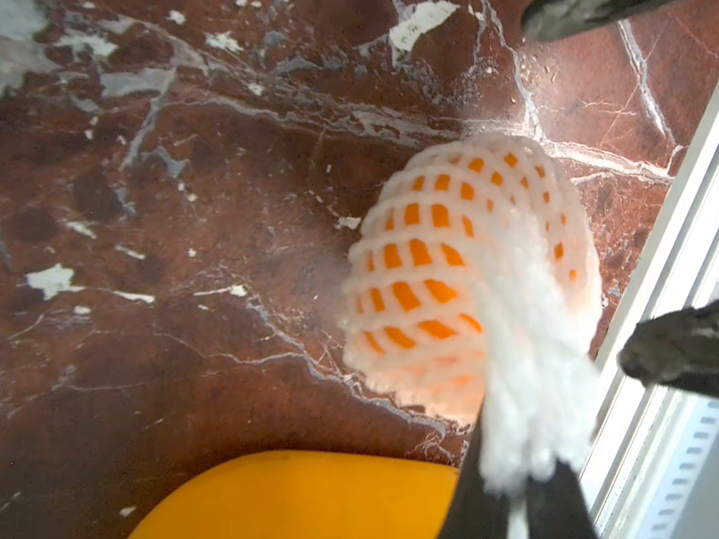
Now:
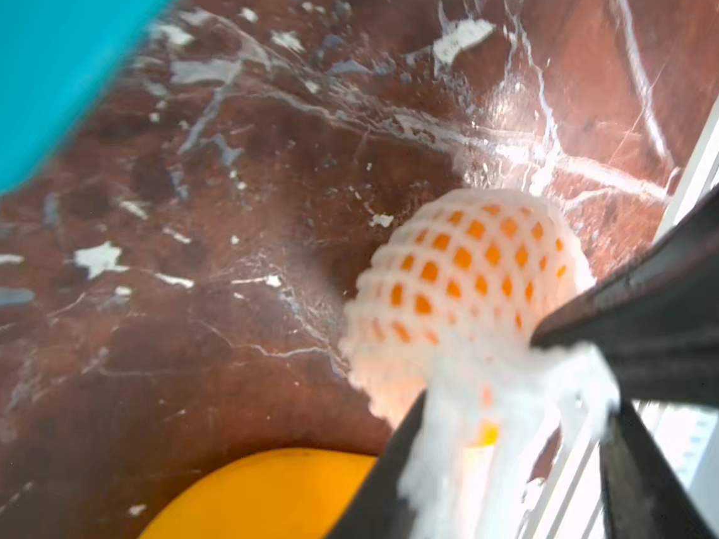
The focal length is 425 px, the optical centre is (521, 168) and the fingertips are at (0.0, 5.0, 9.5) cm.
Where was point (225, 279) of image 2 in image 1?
[186, 292]
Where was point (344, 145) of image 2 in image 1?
[299, 148]
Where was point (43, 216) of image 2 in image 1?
out of view
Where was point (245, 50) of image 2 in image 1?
[178, 56]
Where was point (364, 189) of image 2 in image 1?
[326, 192]
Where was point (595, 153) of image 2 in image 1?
[583, 136]
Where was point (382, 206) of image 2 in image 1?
[347, 208]
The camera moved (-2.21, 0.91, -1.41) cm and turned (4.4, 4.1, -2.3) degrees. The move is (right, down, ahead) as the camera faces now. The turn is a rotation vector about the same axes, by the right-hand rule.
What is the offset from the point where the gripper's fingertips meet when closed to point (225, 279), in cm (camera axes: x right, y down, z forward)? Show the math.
Same point in image 1: (186, 292)
Lens distortion: small
Corrected for the turn = (186, 292) rotated by (-4.4, -4.1, 2.3) degrees = (118, 322)
Disparity in x = 118 − 225 = -107 px
Pixels from centre = 118 − 521 = -403 px
Depth = (focal length × move right − pixels from centre × move ahead) ÷ disparity = (425 × (-2.21) − (-403) × (-1.41)) ÷ (-107) = (-939.25 − 568.23) ÷ (-107) = -1507.48 ÷ (-107) = 14.1 cm
Right of the camera ≈ -9.8 cm
Down from the camera ≈ 3.5 cm
Offset = (right, down, depth) − fingertips = (-9.8, 3.5, 14.1) − (0.0, 5.0, 9.5) = (-9.8, -1.5, 4.6) cm
Would the fingertips close on that exact spot? no
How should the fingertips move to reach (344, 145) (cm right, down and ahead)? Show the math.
Same point in image 1: (299, 148)
Lens distortion: small
Corrected for the turn = (299, 148) rotated by (-4.4, -4.1, 2.3) degrees = (259, 171)
Disparity in x = 259 − 344 = -85 px
Pixels from centre = 259 − 521 = -262 px
Depth = (focal length × move right − pixels from centre × move ahead) ÷ disparity = (425 × (-2.21) − (-262) × (-1.41)) ÷ (-85) = (-939.25 − 369.42) ÷ (-85) = -1308.67 ÷ (-85) = 15.4 cm
Right of the camera = (x − centre x) × depth ÷ focal length = (344 − 521) × 15.4 ÷ 425 = -6.4 cm
Down from the camera = (y − centre y) × depth ÷ focal length = (145 − 168) × 15.4 ÷ 425 = -0.8 cm
Offset = (right, down, depth) − fingertips = (-6.4, -0.8, 15.4) − (0.0, 5.0, 9.5) = (-6.4, -5.8, 5.9) cm
Would the fingertips close on that exact spot? no
